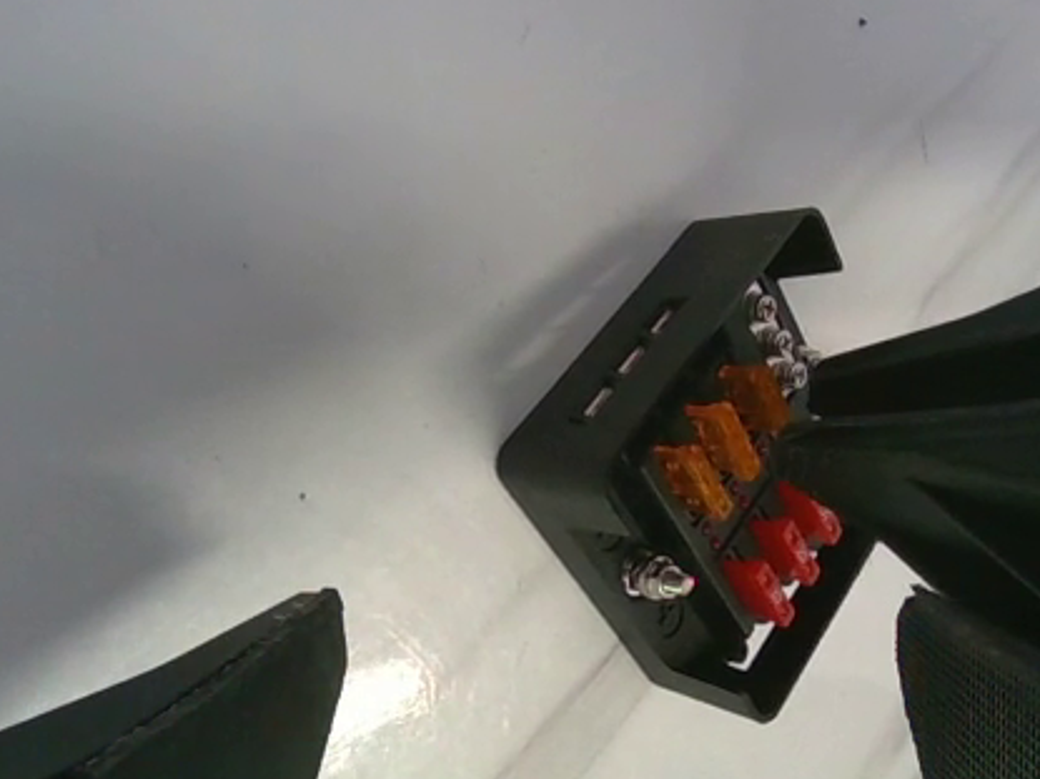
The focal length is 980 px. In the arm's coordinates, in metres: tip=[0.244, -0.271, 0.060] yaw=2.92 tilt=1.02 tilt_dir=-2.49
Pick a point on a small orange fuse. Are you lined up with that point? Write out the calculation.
Small orange fuse: pixel (750, 381)
Where the gripper would land, going straight down: (387, 548)
Offset right in the picture ≈ 0.061 m
Offset up in the picture ≈ 0.030 m
Picture right, in the arm's axes = (cos(yaw), sin(yaw)) = (cos(2.92), sin(2.92)) = (-0.976, 0.220)
Picture up, in the arm's axes = (-sin(yaw), cos(yaw)) = (-0.220, -0.976)
Move = offset right × picture right + offset up × picture up = 0.061 × (-0.976, 0.220) + 0.030 × (-0.220, -0.976) = (-0.066, -0.016) m
Goal = tip + move = (0.244, -0.271) + (-0.066, -0.016) = (0.178, -0.287) m
Distance to move = √((-0.066)² + (-0.016)²) = 0.068 m
Lined up (within 0.02 m)? 0.068 ≥ 0.02, so no
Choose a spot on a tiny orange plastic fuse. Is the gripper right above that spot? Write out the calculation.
Tiny orange plastic fuse: pixel (722, 432)
Where the gripper would land, going straight down: (387, 548)
Offset right in the picture ≈ 0.049 m
Offset up in the picture ≈ 0.021 m
Picture right, in the arm's axes = (cos(yaw), sin(yaw)) = (cos(2.92), sin(2.92)) = (-0.976, 0.220)
Picture up, in the arm's axes = (-sin(yaw), cos(yaw)) = (-0.220, -0.976)
Move = offset right × picture right + offset up × picture up = 0.049 × (-0.976, 0.220) + 0.021 × (-0.220, -0.976) = (-0.052, -0.010) m
Goal = tip + move = (0.244, -0.271) + (-0.052, -0.010) = (0.192, -0.281) m
Distance to move = √((-0.052)² + (-0.010)²) = 0.053 m
Lined up (within 0.02 m)? 0.053 ≥ 0.02, so no
